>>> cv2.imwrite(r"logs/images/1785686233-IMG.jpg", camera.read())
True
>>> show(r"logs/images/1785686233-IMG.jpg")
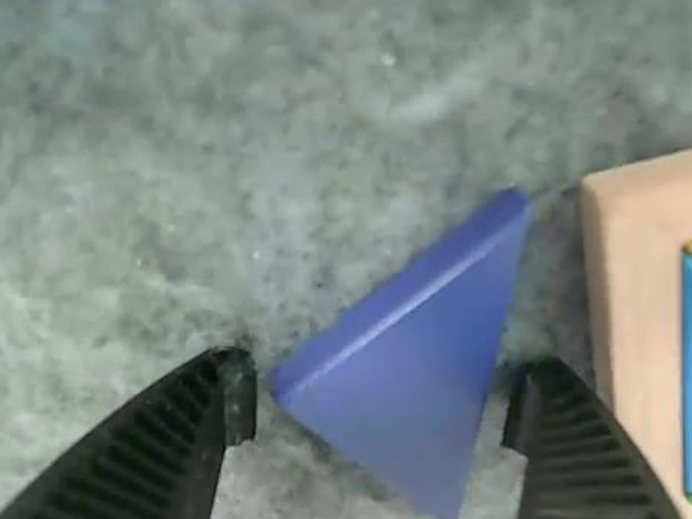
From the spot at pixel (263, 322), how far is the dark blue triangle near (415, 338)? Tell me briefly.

2.6 cm or so.

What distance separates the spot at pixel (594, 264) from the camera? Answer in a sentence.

The depth is 10.6 cm.

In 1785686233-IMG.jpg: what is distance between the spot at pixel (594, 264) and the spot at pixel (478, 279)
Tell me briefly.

Around 1.8 cm, point to point.

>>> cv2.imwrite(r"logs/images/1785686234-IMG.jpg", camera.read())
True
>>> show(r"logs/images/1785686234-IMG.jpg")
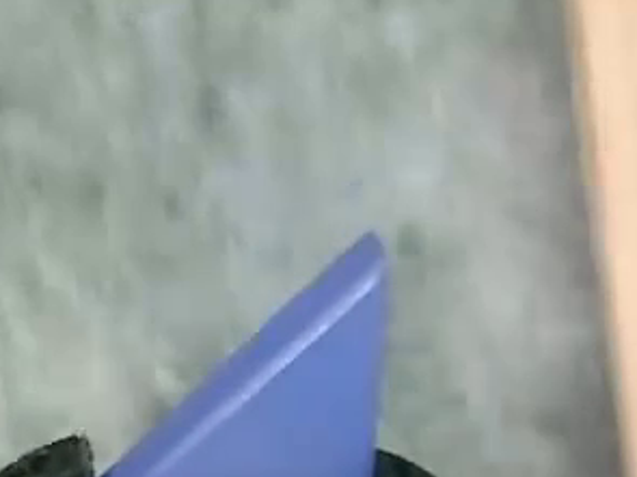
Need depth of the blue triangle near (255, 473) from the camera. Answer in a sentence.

Its depth is about 11.4 cm.

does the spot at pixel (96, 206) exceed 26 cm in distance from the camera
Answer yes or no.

No.

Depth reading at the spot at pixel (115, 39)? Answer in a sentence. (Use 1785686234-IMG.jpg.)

It's 11.2 cm away.

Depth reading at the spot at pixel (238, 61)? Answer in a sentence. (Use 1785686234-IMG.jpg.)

The camera is 11.3 cm from the spot at pixel (238, 61).

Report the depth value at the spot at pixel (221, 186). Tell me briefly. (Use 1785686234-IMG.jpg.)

Maybe 12.0 cm.

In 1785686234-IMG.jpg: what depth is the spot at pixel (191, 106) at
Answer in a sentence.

Its depth is about 11.6 cm.

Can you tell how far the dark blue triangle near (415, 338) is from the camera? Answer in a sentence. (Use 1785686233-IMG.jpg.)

I'd estimate 11.1 cm.

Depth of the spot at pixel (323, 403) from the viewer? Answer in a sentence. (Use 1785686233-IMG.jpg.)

I'd say 11.7 cm.

